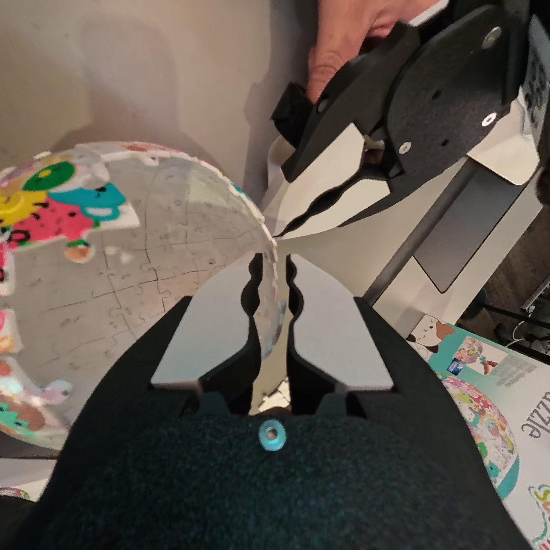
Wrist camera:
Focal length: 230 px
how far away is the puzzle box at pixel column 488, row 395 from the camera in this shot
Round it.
The range from the camera to the puzzle box at pixel column 488, row 395 is 22 centimetres.

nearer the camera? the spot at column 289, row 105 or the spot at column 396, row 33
In this photo, of the spot at column 289, row 105 and the spot at column 396, row 33, the one closer to the camera is the spot at column 396, row 33.

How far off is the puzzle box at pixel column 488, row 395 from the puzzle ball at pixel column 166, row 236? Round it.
As the crow flies, the puzzle ball at pixel column 166, row 236 to the puzzle box at pixel column 488, row 395 is 32 centimetres.

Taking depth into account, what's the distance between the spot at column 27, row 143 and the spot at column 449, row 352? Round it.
The 3D distance between the spot at column 27, row 143 and the spot at column 449, row 352 comes to 41 centimetres.

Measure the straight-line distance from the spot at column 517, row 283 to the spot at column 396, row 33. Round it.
Going straight from the spot at column 517, row 283 to the spot at column 396, row 33 covers 235 centimetres.

